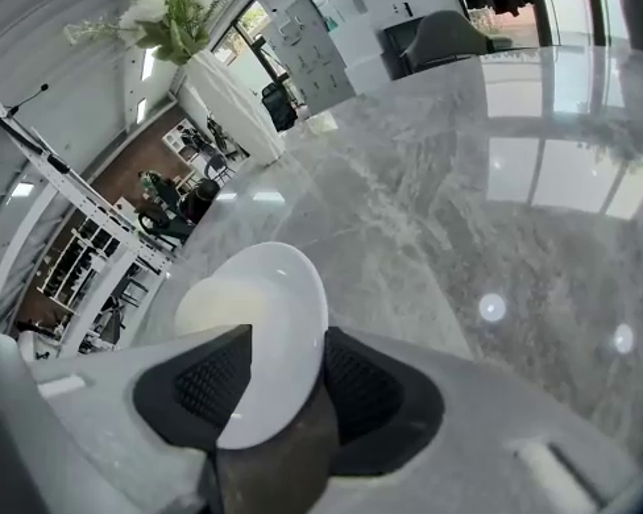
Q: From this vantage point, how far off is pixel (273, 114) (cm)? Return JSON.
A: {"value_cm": 280.1}
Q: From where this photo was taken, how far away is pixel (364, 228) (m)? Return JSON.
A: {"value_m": 0.148}
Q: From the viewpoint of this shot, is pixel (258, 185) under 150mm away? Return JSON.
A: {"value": false}
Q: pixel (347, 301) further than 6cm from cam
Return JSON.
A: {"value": true}
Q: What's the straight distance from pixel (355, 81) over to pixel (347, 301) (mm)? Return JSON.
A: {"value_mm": 2881}
